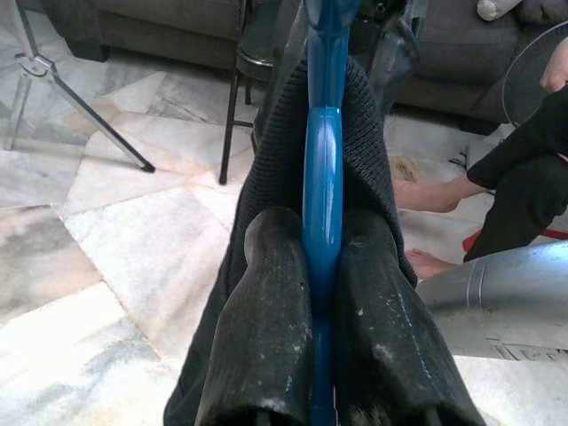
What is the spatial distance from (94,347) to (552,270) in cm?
79.8

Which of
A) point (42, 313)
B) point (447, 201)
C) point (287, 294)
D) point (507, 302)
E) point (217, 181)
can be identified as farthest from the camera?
point (217, 181)

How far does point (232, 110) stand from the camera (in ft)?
3.280

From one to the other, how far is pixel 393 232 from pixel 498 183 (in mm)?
811

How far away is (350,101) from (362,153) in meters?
0.014

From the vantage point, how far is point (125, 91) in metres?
1.247

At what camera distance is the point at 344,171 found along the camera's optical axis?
94 mm

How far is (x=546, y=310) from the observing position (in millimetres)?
287

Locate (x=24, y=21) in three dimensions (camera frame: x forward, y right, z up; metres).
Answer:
(0.765, -0.569, 0.424)

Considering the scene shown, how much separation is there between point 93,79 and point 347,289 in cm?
147.6

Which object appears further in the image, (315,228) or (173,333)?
(173,333)

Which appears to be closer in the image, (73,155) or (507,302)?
(507,302)

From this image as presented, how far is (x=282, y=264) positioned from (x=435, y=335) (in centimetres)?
2.9

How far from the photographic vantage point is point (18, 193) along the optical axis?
3.054 ft

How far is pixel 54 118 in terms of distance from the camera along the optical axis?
3.664 feet

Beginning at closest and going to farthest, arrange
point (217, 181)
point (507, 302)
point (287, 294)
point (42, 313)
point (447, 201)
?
point (287, 294) < point (507, 302) < point (42, 313) < point (447, 201) < point (217, 181)

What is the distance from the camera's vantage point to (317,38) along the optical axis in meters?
0.074

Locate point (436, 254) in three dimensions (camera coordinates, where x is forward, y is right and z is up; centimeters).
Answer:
(104.4, 44.5, -11.3)

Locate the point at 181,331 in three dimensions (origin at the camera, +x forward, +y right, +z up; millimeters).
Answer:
(791, -233, -259)

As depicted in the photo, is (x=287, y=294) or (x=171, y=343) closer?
(x=287, y=294)

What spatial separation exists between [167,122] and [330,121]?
121.1cm

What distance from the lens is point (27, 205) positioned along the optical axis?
0.913 meters

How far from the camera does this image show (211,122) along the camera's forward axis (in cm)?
121.4
